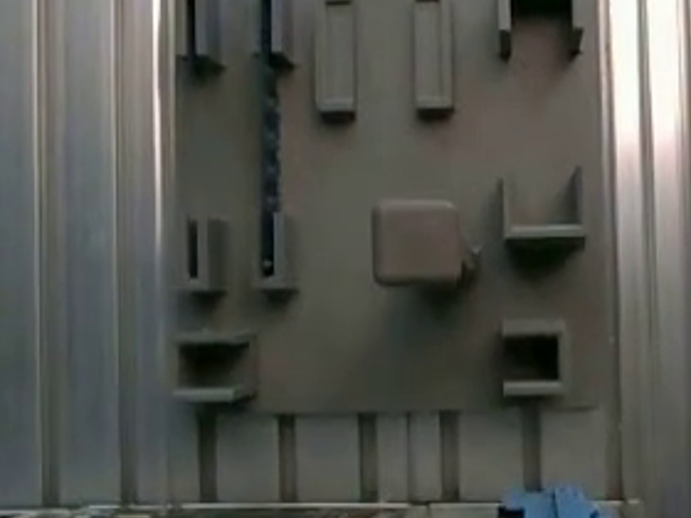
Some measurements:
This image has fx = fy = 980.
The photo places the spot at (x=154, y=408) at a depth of 19.5 inches.
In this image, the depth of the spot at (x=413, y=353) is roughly 18.4 inches.
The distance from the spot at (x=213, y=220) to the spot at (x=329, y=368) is 3.5 inches.
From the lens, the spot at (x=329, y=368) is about 18.7 inches away.
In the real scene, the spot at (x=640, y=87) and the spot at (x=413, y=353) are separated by 6.7 inches, point to point.
